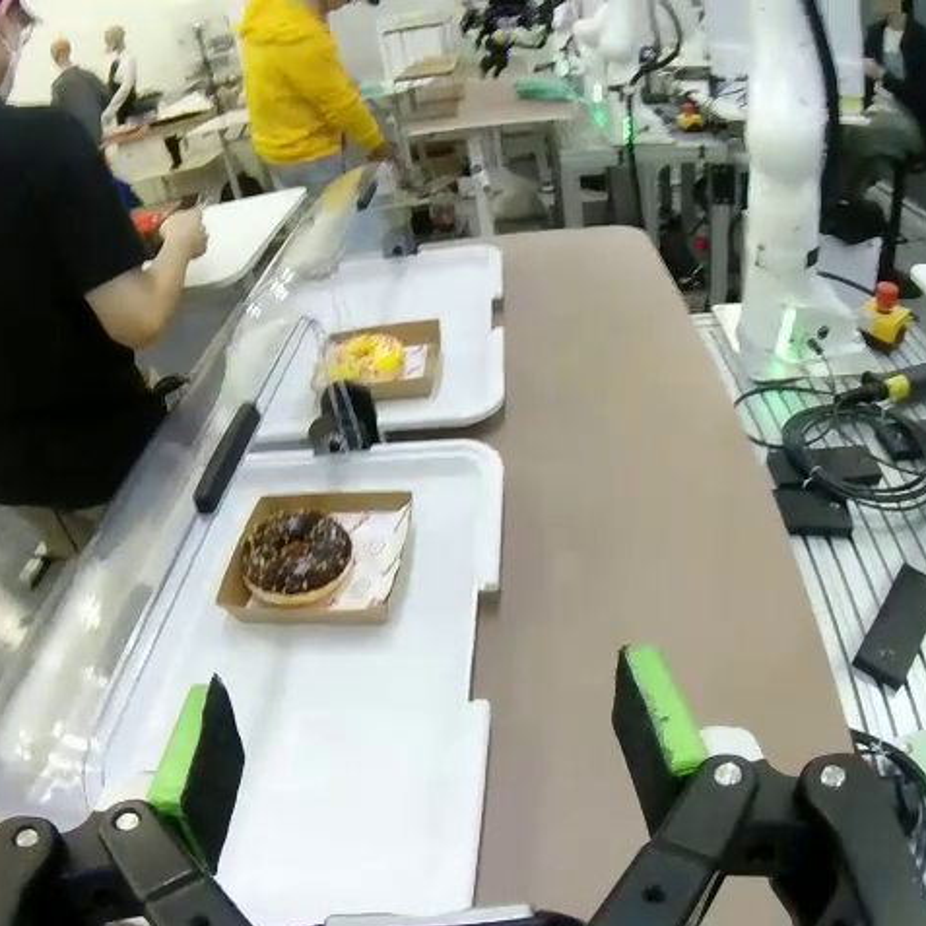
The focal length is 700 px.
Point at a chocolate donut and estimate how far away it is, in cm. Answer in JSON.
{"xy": [297, 554], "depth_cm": 56.5}
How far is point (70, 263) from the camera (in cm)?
75.2
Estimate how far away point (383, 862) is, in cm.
38.0
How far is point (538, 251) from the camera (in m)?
1.03
